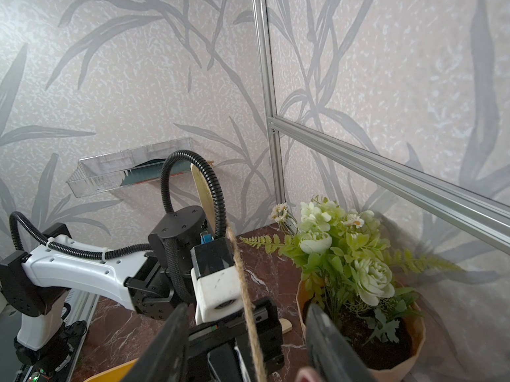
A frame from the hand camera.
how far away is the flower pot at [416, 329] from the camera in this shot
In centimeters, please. 35.8 centimeters.
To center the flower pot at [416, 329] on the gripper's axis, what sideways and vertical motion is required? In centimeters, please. Right 27.4 centimeters, then down 26.5 centimeters.
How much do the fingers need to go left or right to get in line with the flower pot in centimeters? Right 27.4 centimeters.
